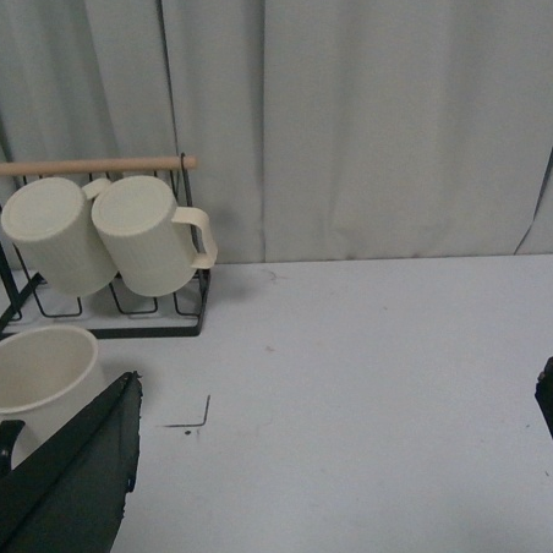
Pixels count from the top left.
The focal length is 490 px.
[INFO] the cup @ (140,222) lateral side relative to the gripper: Left.
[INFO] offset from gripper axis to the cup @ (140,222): 13 centimeters left, 11 centimeters down.
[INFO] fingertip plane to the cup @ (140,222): 31 centimeters.
